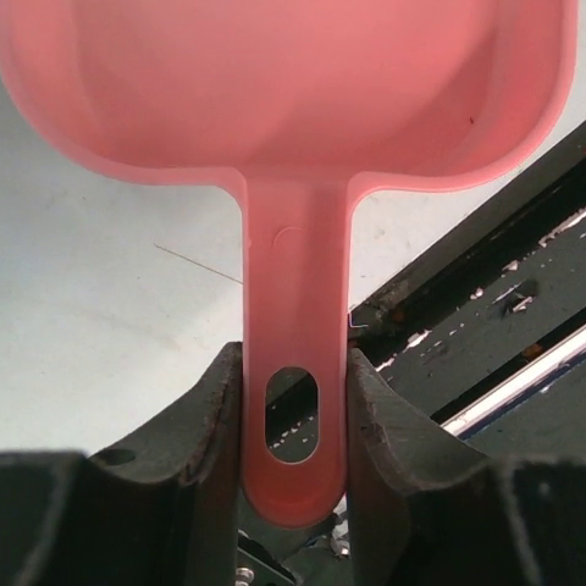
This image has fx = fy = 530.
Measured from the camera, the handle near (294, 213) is 120 millimetres away.
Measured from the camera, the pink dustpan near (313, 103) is 152 millimetres away.
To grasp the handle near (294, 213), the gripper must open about 24 millimetres.
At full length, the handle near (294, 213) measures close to 79 millimetres.
